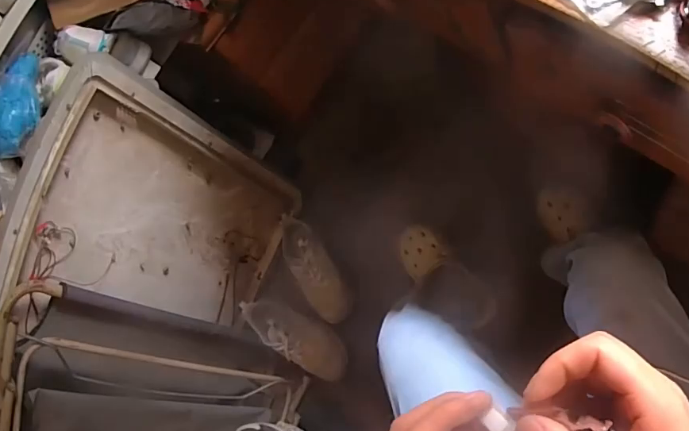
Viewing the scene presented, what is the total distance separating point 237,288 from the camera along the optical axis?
124.3 centimetres

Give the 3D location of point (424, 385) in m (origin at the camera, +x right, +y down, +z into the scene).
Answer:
(0.086, 0.190, 0.523)

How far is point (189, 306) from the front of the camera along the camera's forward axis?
112.5 cm

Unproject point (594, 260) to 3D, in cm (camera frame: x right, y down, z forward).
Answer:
(27.1, 4.5, 48.4)

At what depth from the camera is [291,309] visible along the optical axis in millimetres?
1169

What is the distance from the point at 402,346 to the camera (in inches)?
21.98

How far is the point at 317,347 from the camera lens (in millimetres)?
1151

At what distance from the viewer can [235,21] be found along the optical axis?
1.055 meters

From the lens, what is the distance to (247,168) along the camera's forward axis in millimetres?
1144

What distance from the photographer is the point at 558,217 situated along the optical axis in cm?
96.2

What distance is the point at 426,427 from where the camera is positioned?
0.221m
